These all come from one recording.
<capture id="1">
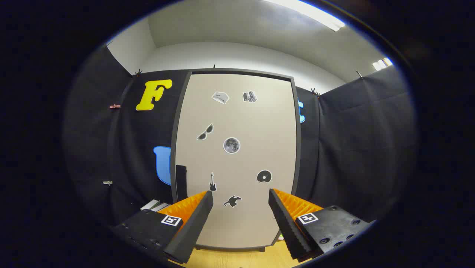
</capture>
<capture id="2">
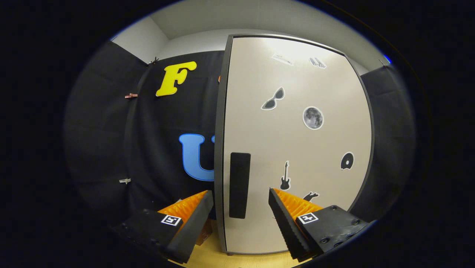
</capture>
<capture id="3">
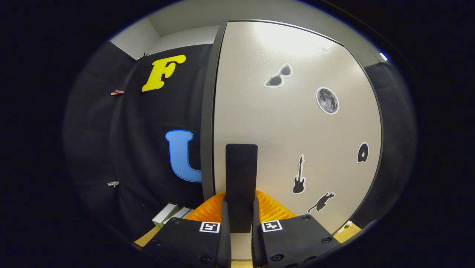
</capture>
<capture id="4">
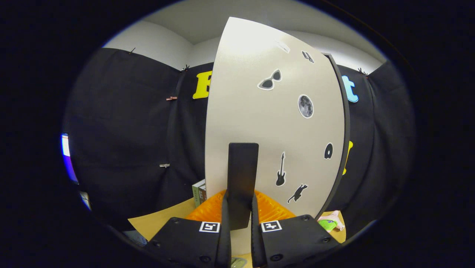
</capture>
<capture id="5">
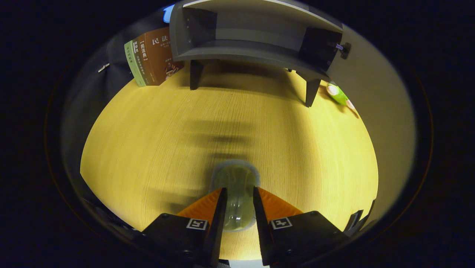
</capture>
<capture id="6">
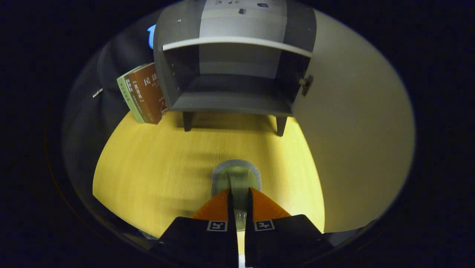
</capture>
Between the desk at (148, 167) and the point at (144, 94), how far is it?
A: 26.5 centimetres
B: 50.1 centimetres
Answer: A: 26.5 centimetres
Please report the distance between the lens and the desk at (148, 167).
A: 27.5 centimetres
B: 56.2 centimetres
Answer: A: 27.5 centimetres
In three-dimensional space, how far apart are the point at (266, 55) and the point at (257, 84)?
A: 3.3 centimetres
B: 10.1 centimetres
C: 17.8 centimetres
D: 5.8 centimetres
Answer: C: 17.8 centimetres
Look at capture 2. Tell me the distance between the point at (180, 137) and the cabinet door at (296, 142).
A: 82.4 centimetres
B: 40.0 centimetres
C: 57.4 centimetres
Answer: C: 57.4 centimetres
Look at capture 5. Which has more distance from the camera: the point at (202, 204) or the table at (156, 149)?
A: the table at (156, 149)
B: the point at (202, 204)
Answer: A: the table at (156, 149)
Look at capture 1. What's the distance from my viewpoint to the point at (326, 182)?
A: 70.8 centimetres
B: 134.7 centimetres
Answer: A: 70.8 centimetres
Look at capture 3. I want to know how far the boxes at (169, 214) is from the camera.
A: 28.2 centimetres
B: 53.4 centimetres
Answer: A: 28.2 centimetres
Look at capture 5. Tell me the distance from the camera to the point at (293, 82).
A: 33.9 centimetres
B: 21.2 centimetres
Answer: A: 33.9 centimetres
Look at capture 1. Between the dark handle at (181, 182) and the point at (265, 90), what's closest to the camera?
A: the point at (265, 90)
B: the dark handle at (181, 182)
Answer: B: the dark handle at (181, 182)
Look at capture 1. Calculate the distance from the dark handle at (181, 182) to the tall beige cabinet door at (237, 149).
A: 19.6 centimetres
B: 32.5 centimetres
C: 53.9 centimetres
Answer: A: 19.6 centimetres
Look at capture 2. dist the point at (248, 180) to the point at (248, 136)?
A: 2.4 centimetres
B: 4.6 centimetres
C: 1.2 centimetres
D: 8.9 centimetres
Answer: D: 8.9 centimetres
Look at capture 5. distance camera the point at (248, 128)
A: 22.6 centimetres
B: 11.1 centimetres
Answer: A: 22.6 centimetres
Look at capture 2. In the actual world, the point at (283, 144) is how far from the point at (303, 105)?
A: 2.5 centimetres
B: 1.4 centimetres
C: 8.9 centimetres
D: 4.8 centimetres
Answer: C: 8.9 centimetres
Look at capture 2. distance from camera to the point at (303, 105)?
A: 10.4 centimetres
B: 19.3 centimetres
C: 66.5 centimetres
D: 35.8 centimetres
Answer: B: 19.3 centimetres
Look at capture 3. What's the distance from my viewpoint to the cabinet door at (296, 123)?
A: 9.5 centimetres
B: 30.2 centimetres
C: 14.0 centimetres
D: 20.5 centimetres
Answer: C: 14.0 centimetres
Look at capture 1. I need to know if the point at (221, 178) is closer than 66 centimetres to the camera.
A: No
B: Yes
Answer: B: Yes
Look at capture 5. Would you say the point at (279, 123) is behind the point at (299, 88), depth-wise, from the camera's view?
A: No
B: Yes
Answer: A: No
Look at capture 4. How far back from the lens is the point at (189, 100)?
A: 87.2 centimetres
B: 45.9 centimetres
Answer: A: 87.2 centimetres
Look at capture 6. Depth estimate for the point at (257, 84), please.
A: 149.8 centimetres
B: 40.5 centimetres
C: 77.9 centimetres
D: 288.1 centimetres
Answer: B: 40.5 centimetres
